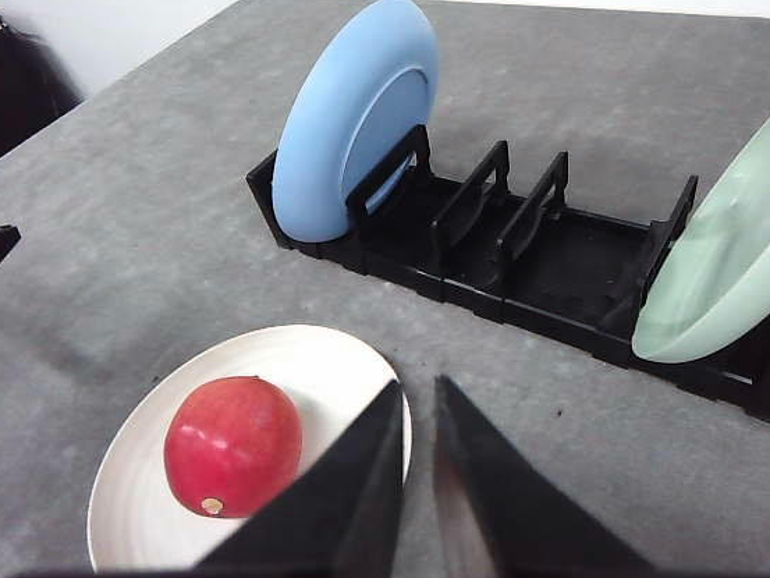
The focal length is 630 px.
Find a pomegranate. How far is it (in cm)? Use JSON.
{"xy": [233, 439], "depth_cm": 34.6}
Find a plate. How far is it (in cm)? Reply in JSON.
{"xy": [332, 375], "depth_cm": 44.1}
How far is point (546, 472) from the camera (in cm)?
36.8
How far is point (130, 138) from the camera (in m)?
0.772
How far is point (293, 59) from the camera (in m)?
0.844
